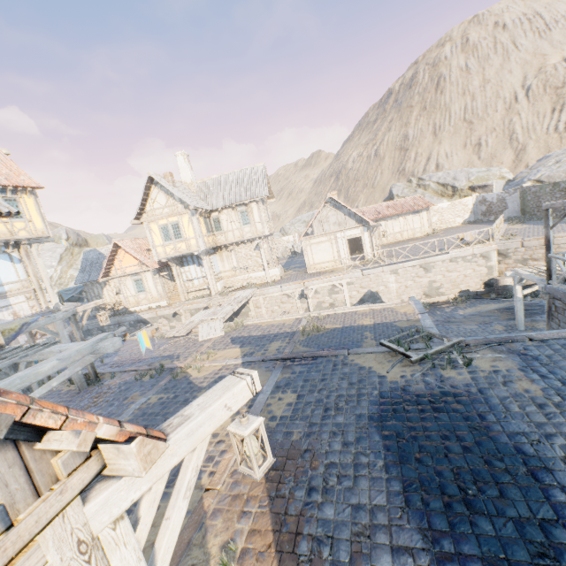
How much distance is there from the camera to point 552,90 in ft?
166

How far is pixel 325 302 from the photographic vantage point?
21.3 meters

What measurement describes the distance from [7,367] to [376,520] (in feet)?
25.7

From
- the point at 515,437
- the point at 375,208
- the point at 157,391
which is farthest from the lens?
the point at 375,208

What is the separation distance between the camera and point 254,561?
3.77 meters

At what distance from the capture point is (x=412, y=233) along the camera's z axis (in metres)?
31.7

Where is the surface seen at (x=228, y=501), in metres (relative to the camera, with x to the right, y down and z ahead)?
(-0.91, 3.65, 4.71)

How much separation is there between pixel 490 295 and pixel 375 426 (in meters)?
18.3

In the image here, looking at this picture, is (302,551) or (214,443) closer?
(302,551)

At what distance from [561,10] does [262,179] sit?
92.2 meters

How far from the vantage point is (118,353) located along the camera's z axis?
46.5 ft

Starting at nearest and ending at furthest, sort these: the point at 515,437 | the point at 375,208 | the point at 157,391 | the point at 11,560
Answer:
the point at 11,560
the point at 515,437
the point at 157,391
the point at 375,208

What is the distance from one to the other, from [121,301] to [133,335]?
11.8 m

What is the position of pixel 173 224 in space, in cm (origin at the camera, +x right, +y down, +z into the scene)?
(-821, -442, 2128)

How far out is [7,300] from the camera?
52.4 feet

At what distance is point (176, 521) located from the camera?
2064mm

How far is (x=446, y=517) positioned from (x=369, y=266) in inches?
700

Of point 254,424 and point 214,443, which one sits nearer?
point 254,424

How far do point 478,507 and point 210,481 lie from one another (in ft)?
13.9

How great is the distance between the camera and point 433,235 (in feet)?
98.5

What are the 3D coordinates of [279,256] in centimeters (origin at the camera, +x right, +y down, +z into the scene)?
(-47, -410, 4297)

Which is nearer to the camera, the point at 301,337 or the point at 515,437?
the point at 515,437

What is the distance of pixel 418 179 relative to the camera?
41500 mm
